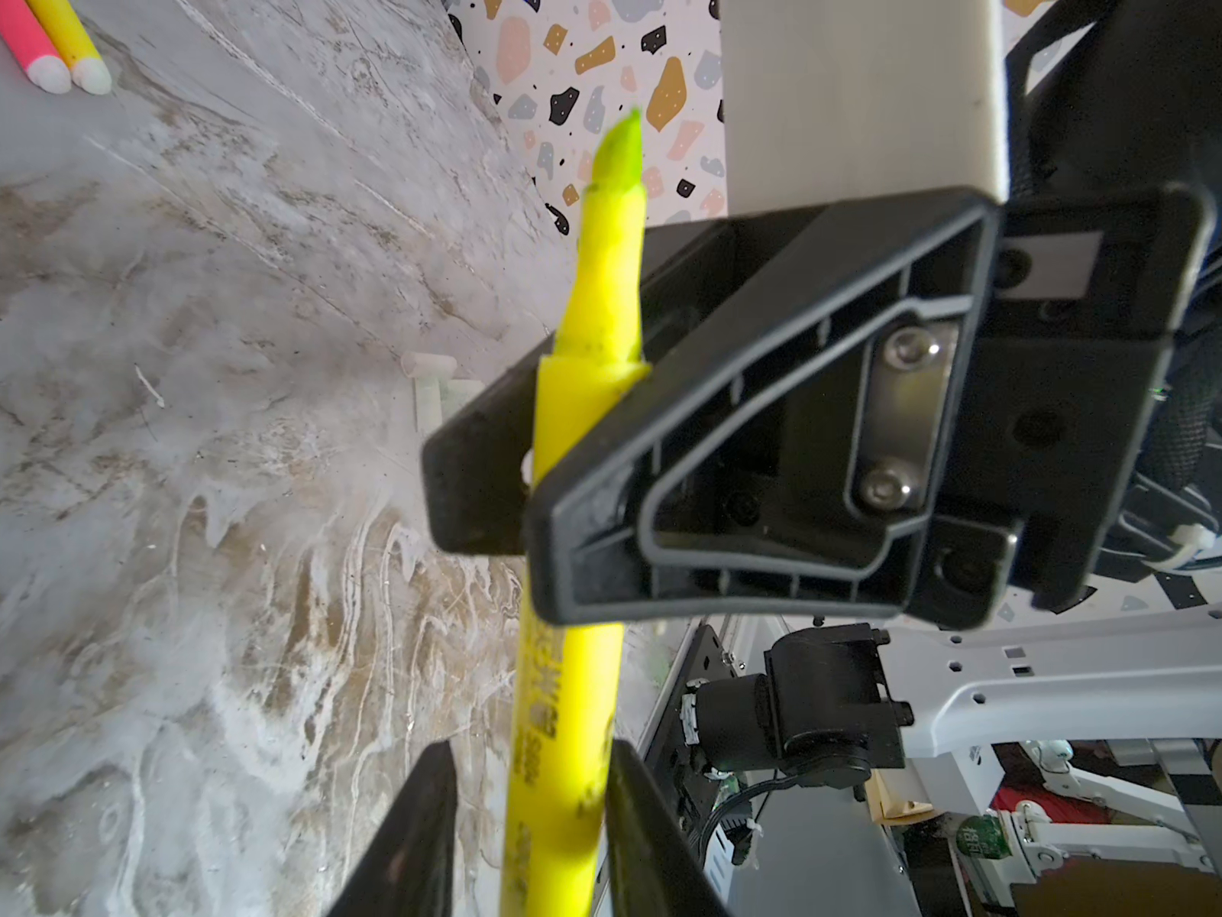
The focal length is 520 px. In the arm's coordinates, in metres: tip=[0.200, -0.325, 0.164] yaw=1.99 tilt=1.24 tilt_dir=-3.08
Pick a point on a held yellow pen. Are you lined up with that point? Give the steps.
Held yellow pen: at (564, 715)
Where the gripper would land if lowered vertically: (216, 833)
Error right in the image ≈ -0.015 m (measured parallel to the ground, though from here the point appears right of the landing spot)
Error up in the image ≈ 0.004 m
Image right, in the arm's axes = (cos(yaw), sin(yaw)) = (cos(1.99), sin(1.99)) = (-0.407, 0.913)
Image up, in the arm's axes = (-sin(yaw), cos(yaw)) = (-0.913, -0.407)
Move = error right × image right + error up × image up = -0.015 × (-0.407, 0.913) + 0.004 × (-0.913, -0.407) = (0.002, -0.015) m
Goal = tip + move = (0.200, -0.325) + (0.002, -0.015) = (0.202, -0.340) m
Distance to move = √(0.002² + (-0.015)²) = 0.015 m
Lined up (within 0.02 m)? 0.015 < 0.02, so yes
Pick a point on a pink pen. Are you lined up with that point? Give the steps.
Pink pen: at (18, 35)
Where the gripper would land if lowered vertically: (216, 833)
Error right in the image ≈ -0.173 m
Error up in the image ≈ 0.258 m
Image right, in the arm's axes = (cos(yaw), sin(yaw)) = (cos(1.99), sin(1.99)) = (-0.407, 0.913)
Image up, in the arm's axes = (-sin(yaw), cos(yaw)) = (-0.913, -0.407)
Move = error right × image right + error up × image up = -0.173 × (-0.407, 0.913) + 0.258 × (-0.913, -0.407) = (-0.165, -0.263) m
Goal = tip + move = (0.200, -0.325) + (-0.165, -0.263) = (0.035, -0.588) m
Distance to move = √((-0.165)² + (-0.263)²) = 0.310 m
Lined up (within 0.02 m)? 0.310 ≥ 0.02, so no
